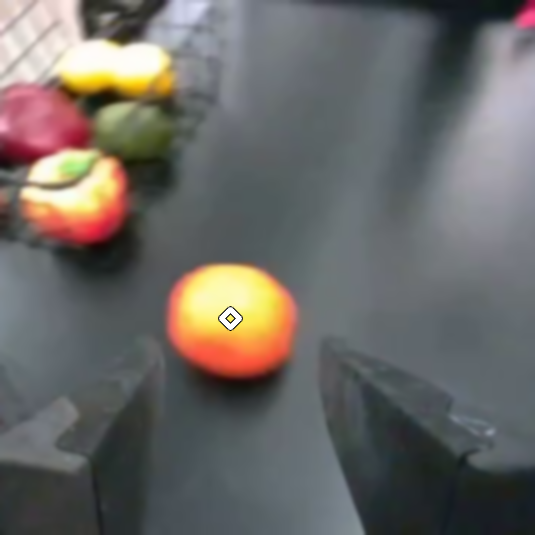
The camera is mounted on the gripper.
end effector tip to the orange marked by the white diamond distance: 17 centimetres
